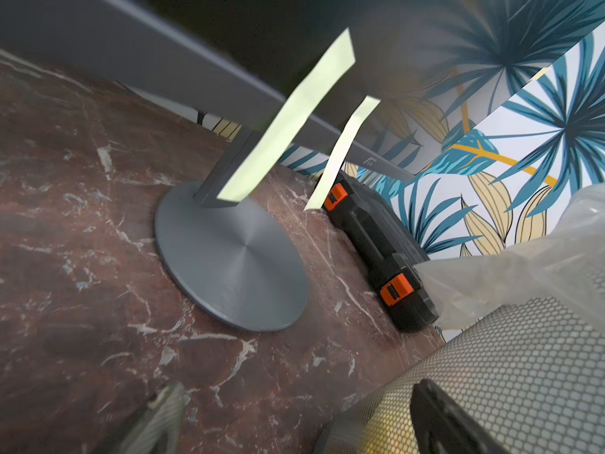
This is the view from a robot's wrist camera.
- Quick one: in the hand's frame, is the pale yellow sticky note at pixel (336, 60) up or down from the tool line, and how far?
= Up 9.8 cm.
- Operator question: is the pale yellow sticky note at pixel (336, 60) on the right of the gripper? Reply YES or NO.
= YES.
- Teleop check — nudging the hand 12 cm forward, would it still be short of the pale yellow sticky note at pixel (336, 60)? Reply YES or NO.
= NO.
